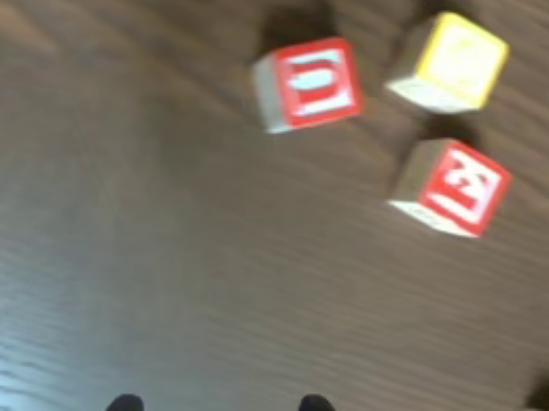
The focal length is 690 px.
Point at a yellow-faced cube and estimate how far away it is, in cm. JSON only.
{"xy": [450, 62], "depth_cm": 27.0}
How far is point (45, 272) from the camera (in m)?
0.275
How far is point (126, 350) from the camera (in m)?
0.281
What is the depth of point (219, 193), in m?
0.286
